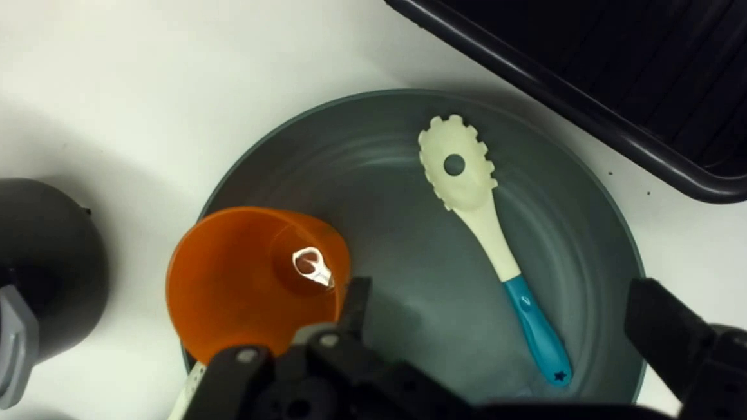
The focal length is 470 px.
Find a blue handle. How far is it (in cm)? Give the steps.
Position in the image: (537, 328)
Opposite edges: (510, 279), (565, 384)
Apparent span = √((565 - 510)² + (384 - 279)²) = 119 px
Real span ≈ 7.0 cm
Distance from the camera = focal length × real span / apparent span = 470 × 7.0 / 119 = 27.6 cm
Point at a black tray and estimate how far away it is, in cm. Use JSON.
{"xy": [571, 109], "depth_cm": 23.2}
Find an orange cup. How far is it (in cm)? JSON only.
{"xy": [243, 290], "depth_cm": 24.8}
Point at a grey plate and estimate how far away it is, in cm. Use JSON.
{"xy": [411, 270], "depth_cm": 27.7}
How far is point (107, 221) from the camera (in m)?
0.29
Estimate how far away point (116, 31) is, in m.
0.28
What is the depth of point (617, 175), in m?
0.26
